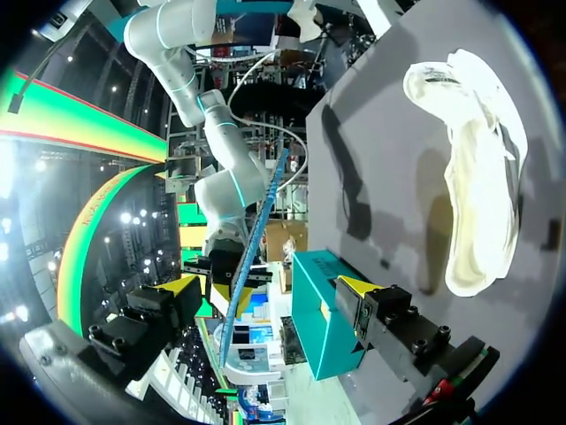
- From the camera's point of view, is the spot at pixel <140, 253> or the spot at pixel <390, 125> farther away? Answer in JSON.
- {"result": "spot at pixel <140, 253>"}
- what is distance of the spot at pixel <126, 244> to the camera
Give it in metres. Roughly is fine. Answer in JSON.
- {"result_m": 4.0}
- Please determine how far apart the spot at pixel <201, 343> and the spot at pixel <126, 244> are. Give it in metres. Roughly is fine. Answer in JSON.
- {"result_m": 4.7}
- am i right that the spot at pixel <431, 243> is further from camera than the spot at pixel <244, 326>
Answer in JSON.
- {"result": false}
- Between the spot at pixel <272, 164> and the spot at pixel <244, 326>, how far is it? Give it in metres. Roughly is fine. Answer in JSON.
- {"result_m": 5.7}
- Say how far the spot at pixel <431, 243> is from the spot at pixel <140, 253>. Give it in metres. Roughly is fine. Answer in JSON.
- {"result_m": 6.3}
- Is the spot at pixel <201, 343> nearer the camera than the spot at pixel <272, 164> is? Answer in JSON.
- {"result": false}
